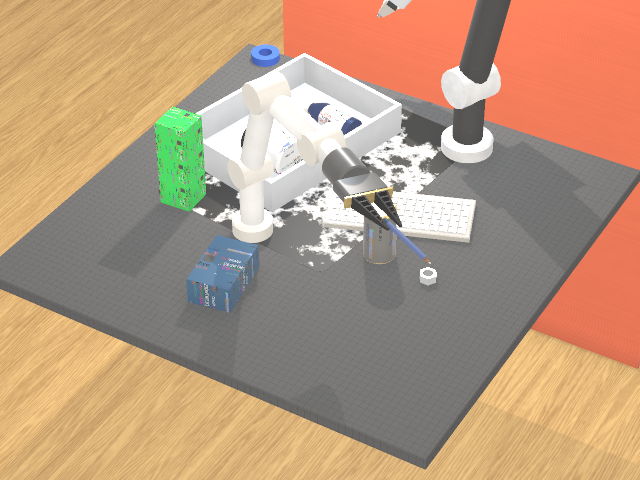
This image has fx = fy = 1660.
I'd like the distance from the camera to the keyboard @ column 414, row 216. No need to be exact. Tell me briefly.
3.4 m or so.
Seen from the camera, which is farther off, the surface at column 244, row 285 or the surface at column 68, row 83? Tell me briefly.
The surface at column 68, row 83, I'd say.
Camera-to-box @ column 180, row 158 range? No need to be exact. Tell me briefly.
Maybe 3.4 m.
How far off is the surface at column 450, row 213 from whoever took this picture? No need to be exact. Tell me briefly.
Around 3.4 m.
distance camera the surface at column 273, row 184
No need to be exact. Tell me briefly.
3.4 m.
